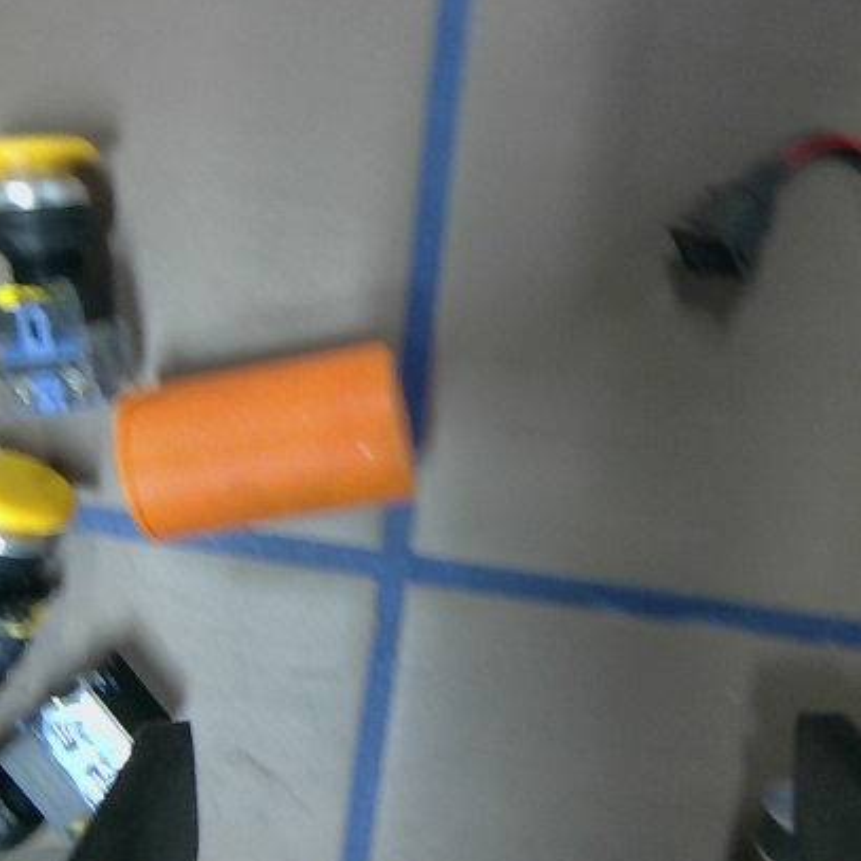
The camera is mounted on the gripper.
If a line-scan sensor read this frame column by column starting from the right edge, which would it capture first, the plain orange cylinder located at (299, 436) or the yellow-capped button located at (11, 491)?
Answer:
the plain orange cylinder
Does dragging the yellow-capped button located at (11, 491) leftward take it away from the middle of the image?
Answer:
yes
